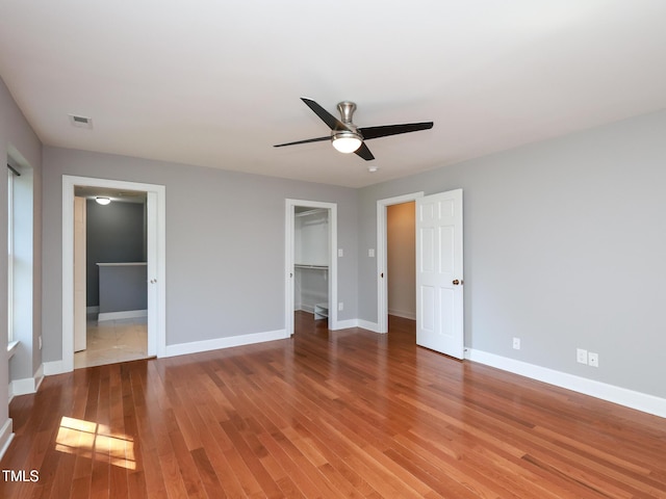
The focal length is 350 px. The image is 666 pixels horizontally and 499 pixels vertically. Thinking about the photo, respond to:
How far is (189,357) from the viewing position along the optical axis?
4.20 m

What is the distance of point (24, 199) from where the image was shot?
10.1ft

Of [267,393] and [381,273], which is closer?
[267,393]

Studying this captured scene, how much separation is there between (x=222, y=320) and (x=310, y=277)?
2.81 meters

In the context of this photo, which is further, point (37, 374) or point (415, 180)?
point (415, 180)

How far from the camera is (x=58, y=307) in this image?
3.64m

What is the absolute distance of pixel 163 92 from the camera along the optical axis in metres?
2.42

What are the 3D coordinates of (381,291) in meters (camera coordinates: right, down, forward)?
(0.76, 0.66, 5.43)

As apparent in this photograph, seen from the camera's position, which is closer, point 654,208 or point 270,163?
point 654,208

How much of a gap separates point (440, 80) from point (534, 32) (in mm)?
583

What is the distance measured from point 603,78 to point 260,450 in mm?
3223

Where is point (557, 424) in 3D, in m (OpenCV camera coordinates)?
(1.63, 1.28, 2.53)

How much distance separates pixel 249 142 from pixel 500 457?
329 cm

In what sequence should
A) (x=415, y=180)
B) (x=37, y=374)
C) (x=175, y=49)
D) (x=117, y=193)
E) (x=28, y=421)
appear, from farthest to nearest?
1. (x=117, y=193)
2. (x=415, y=180)
3. (x=37, y=374)
4. (x=28, y=421)
5. (x=175, y=49)

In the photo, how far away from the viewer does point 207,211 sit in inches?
177

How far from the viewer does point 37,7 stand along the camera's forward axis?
1.59 meters

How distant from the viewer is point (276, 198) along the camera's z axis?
5020mm

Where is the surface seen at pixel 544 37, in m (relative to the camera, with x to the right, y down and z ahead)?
(1.10, -1.10, 1.81)

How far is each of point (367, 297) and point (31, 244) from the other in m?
4.23

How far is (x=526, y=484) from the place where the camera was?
73.7 inches

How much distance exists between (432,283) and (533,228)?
4.52 feet

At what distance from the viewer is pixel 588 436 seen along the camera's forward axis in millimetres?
2373

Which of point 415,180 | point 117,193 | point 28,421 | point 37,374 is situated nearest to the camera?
point 28,421
